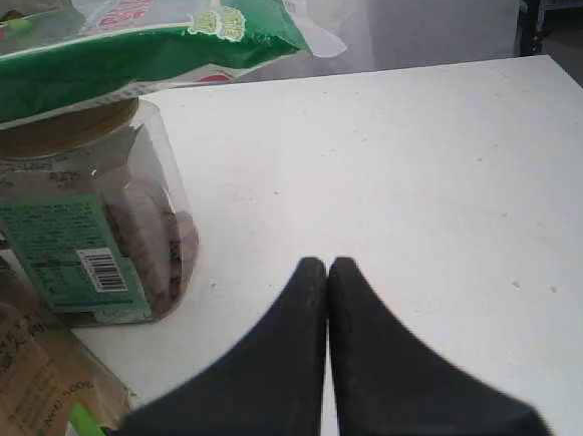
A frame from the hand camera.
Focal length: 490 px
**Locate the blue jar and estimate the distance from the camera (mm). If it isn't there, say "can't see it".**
can't see it

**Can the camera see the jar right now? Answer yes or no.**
yes

